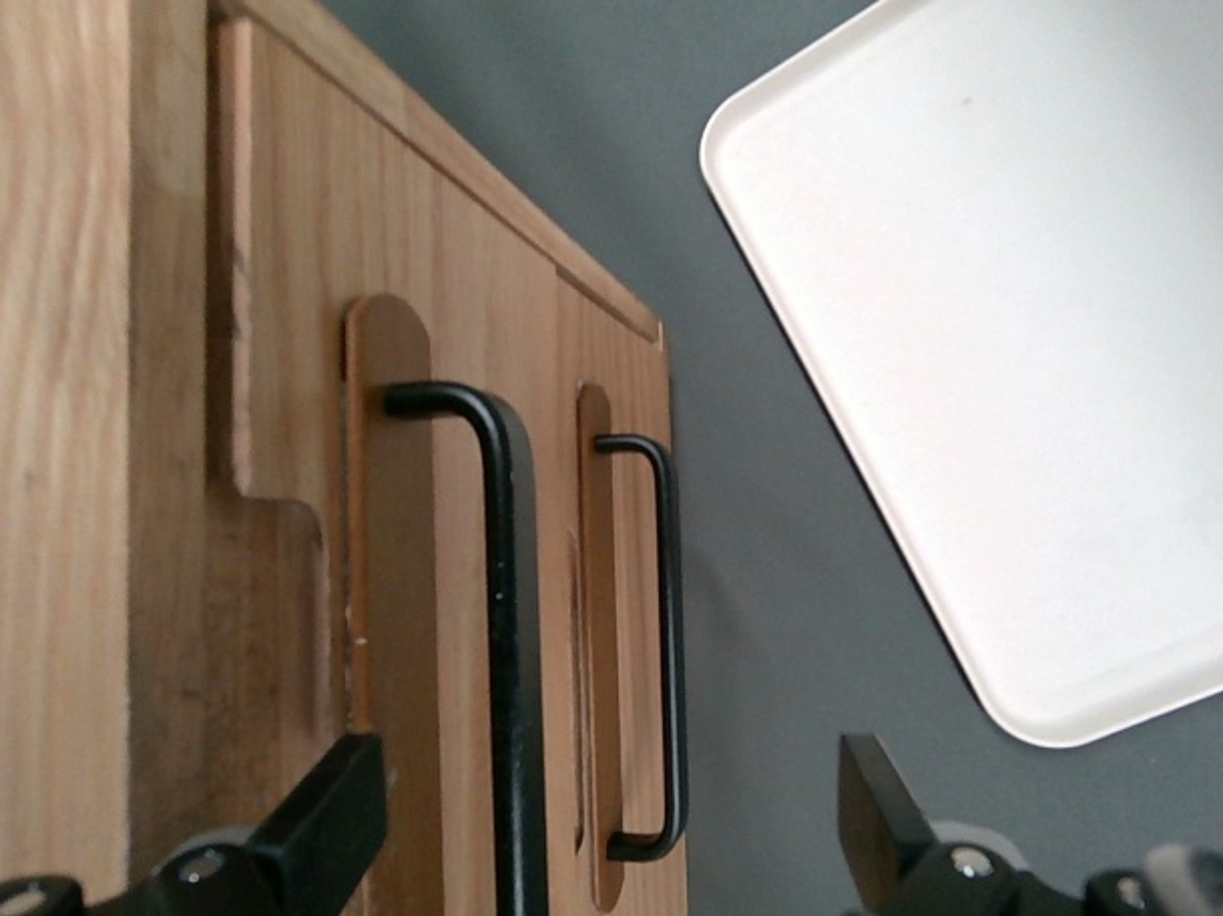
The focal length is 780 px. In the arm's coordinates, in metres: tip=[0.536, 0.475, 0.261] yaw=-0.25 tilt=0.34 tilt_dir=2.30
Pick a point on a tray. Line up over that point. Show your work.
Tray: pixel (1007, 209)
Where the gripper would land: (782, 605)
Offset right in the picture ≈ 0.122 m
Offset up in the picture ≈ 0.204 m
Picture right, in the arm's axes = (cos(yaw), sin(yaw)) = (cos(-0.25), sin(-0.25)) = (0.969, -0.247)
Picture up, in the arm's axes = (-sin(yaw), cos(yaw)) = (0.247, 0.969)
Move = offset right × picture right + offset up × picture up = 0.122 × (0.969, -0.247) + 0.204 × (0.247, 0.969) = (0.169, 0.168) m
New position = tip + move = (0.536, 0.475) + (0.169, 0.168) = (0.705, 0.643) m
Length of the move = √(0.169² + 0.168²) = 0.238 m
Lined up to begin with (within 0.02 m)? 0.238 ≥ 0.02, so no
